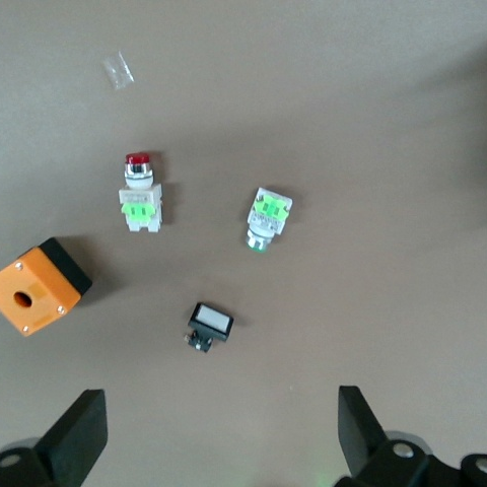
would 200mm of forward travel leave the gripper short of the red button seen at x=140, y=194 Yep
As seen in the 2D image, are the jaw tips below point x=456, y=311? Yep
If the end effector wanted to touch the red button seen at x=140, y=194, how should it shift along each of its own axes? Left by 0.103m, up by 0.096m, forward by 0.250m
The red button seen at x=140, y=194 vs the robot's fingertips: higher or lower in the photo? Higher
